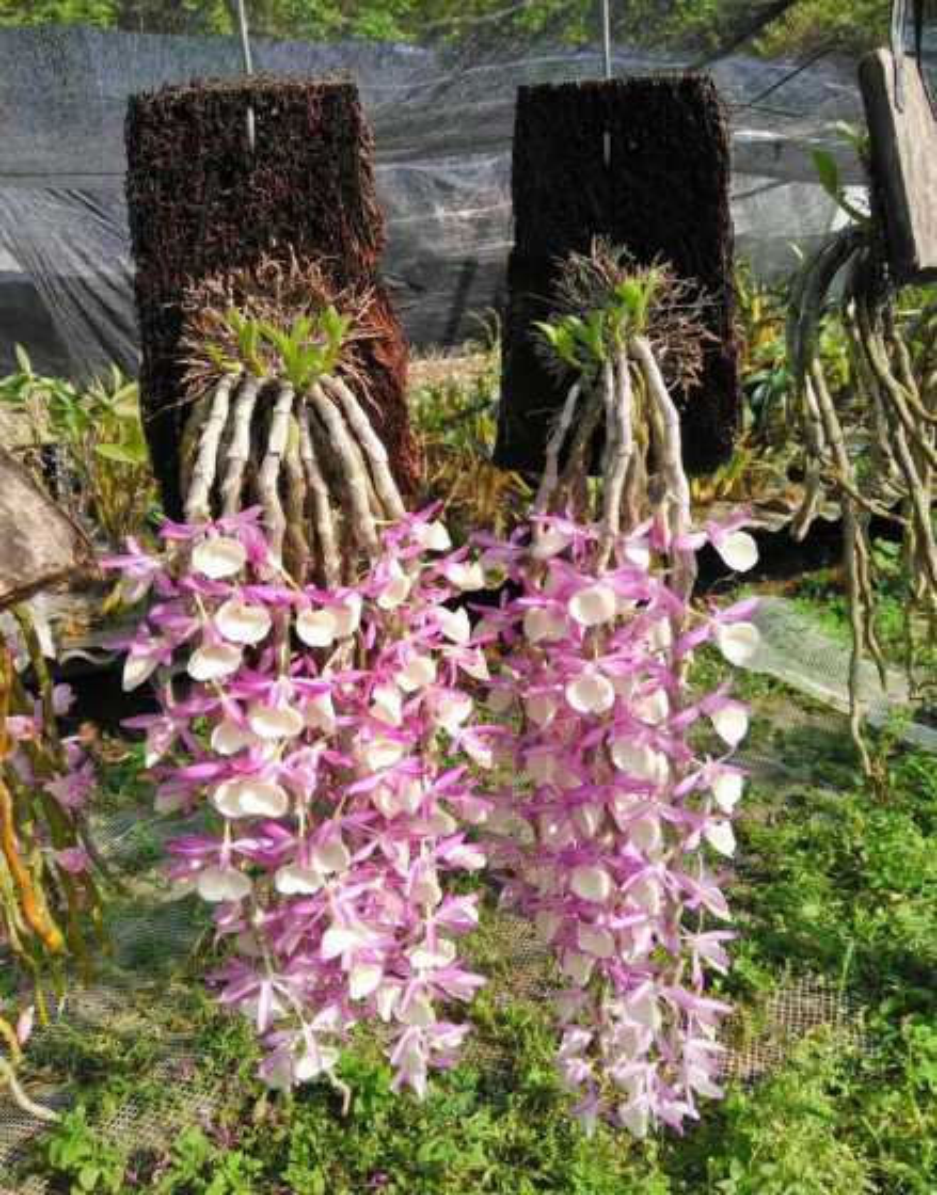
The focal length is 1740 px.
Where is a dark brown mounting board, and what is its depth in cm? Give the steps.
Pixel: (250, 222)
Edge pixels: (178, 513), (237, 82)
Size in pixels = sqrt((237 - 178)^2 + (513 - 82)^2) = 435 px
Real size ≈ 25.0 cm
Distance = focal length * real size / size in pixels = 1740 * 25.0 / 435 = 100.0 cm
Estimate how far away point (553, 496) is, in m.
1.01
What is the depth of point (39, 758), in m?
1.05
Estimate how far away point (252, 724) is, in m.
0.91
